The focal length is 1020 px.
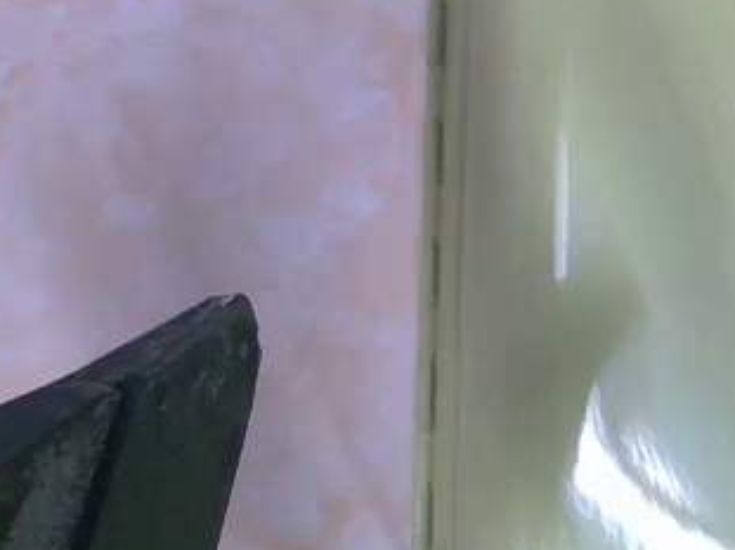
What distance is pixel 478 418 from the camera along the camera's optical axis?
0.195m

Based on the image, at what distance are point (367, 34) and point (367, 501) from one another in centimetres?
17.5

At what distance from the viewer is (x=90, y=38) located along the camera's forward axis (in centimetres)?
39.1

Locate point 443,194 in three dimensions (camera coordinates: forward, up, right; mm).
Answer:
(204, 16, 16)

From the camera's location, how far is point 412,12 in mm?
383

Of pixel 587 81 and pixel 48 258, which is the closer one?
pixel 587 81

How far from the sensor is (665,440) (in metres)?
0.189

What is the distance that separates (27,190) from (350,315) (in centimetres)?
12.6

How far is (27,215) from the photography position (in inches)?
15.57

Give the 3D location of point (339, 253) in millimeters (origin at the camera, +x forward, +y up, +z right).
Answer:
(389, 8, -9)

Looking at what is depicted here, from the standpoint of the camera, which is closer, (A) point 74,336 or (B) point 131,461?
(B) point 131,461

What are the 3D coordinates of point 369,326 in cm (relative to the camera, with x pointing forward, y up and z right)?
(38.9, -1.9, 0.2)

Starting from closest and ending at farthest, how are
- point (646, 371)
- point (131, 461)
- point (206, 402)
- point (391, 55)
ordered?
point (131, 461) → point (206, 402) → point (646, 371) → point (391, 55)

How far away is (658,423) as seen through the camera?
18.8cm

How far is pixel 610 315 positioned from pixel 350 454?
8.60 inches

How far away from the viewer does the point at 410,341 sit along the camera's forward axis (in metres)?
0.389

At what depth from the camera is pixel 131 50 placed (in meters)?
0.390

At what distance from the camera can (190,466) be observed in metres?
0.131

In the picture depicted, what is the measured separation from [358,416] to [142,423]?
278mm

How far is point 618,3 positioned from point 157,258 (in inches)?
9.57

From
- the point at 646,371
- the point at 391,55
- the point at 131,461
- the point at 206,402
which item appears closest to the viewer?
the point at 131,461

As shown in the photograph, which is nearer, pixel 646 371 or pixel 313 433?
pixel 646 371

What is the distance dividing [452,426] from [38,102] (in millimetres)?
252
